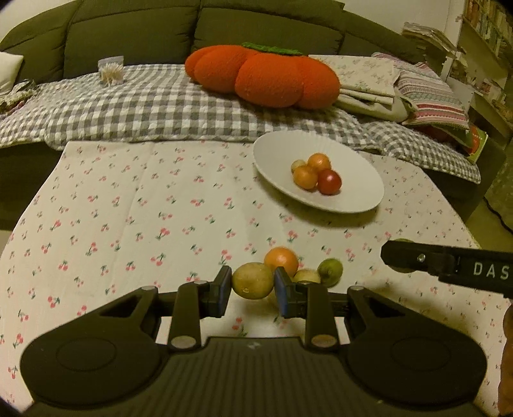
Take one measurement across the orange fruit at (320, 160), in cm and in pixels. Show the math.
Physical size ≈ 3.7 cm
Endpoints: (306, 164), (329, 159)
Size in pixels = sqrt((329 - 306)^2 + (164 - 159)^2) = 24 px
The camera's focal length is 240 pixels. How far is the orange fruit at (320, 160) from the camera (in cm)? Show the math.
Depth = focal length * physical size / size in pixels = 240 * 3.7 / 24 = 37.0 cm
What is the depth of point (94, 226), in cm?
24.2
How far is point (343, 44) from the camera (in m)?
0.753
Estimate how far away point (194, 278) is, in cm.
22.2
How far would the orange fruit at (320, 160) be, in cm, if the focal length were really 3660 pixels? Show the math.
Depth = focal length * physical size / size in pixels = 3660 * 3.7 / 24 = 564.2 cm
